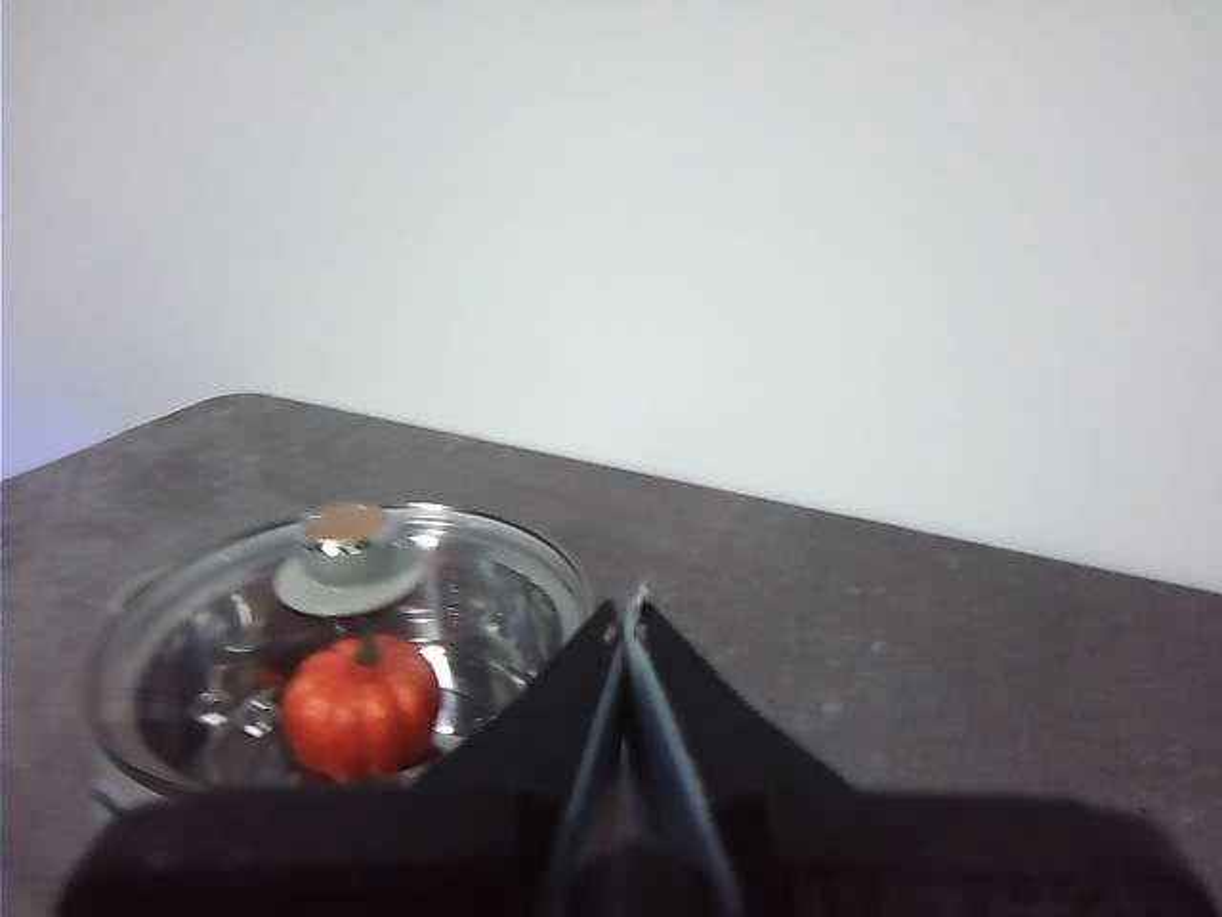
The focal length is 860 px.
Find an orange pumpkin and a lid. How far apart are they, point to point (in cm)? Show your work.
Orange pumpkin: at (363, 698), depth ≈ 43.6 cm
Lid: at (205, 640), depth ≈ 48.0 cm
Difference across the image ≈ 10.3 cm
Depth difference = 48.0 - 43.6 = 4.4 cm
Distance = √(difference across the image² + depth difference²) = √(10.3² + 4.4²) = 11.2 cm
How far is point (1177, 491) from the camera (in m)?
0.711
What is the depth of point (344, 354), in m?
1.017
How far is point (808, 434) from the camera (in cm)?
82.6
